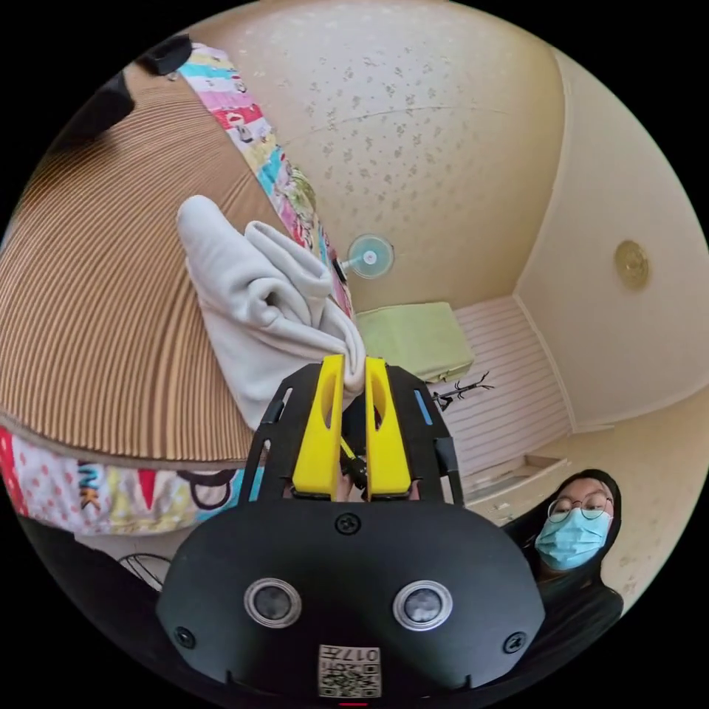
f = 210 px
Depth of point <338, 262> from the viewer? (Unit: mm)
Around 1541 millimeters
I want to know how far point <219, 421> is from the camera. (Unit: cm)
Around 23.4 centimeters
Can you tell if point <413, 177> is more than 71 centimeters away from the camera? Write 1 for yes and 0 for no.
1
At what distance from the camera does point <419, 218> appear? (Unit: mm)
Around 1486 millimeters
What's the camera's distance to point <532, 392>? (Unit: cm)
Around 210.1 centimeters
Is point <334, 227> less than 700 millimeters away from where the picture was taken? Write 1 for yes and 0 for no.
0
